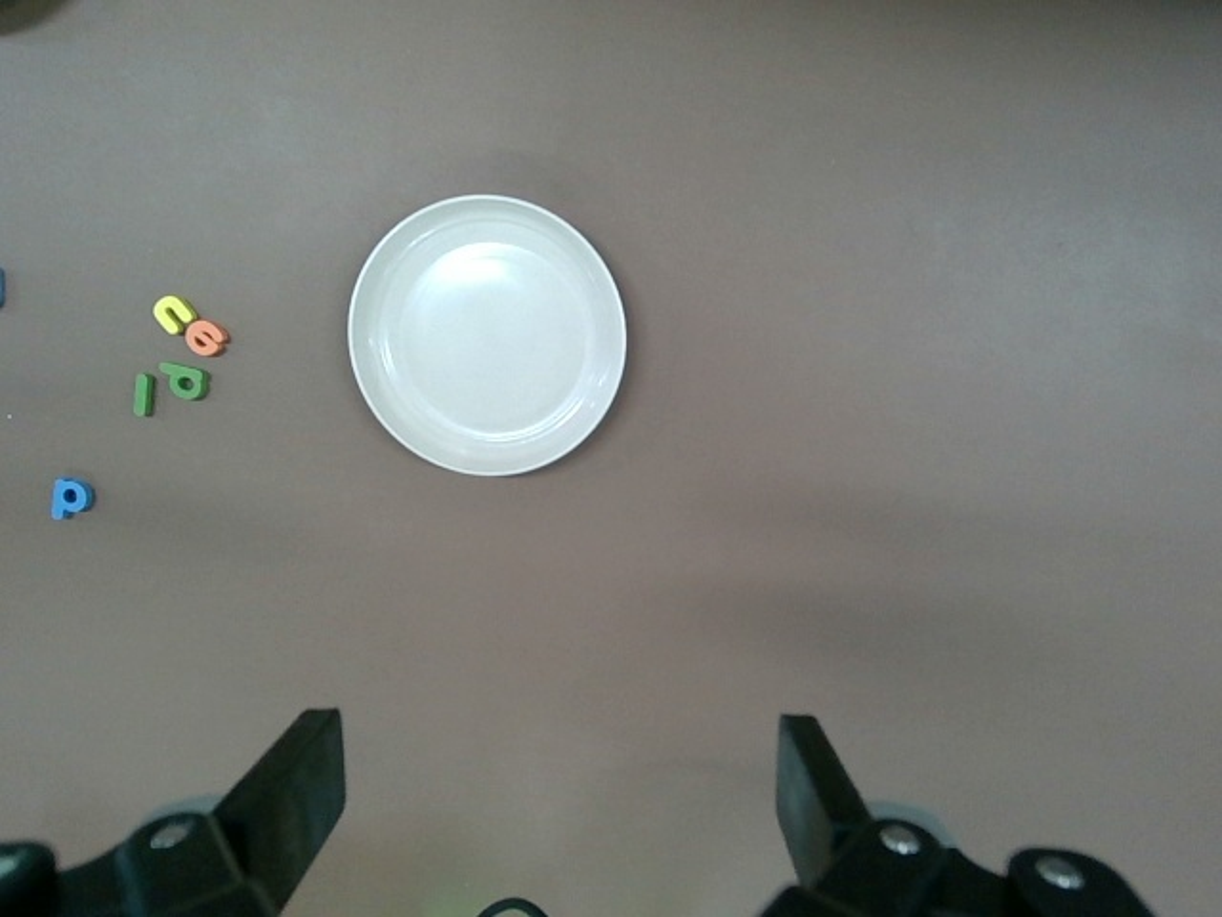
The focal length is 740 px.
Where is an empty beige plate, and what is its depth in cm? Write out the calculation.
Pixel: (487, 333)
Opposite edges: (487, 195), (487, 476)
Span in pixels = 476 - 195 = 281 px
Real span: about 20.0 cm
Distance = focal length * real span / span in pixels = 740 * 20.0 / 281 = 52.7 cm
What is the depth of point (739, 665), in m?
0.601
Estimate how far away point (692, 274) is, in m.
0.543
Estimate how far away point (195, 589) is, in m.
0.591
